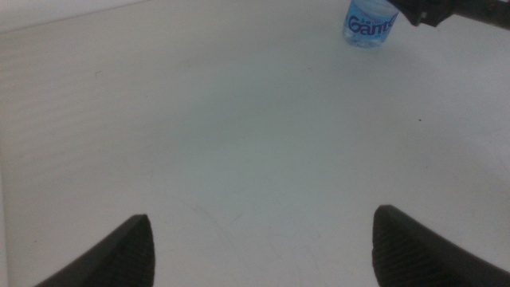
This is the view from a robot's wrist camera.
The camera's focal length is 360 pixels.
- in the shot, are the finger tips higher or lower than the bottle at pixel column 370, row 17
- lower
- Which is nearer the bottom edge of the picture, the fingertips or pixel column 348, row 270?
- pixel column 348, row 270
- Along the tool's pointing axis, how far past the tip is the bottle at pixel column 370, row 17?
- 40 centimeters
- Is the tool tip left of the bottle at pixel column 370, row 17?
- yes
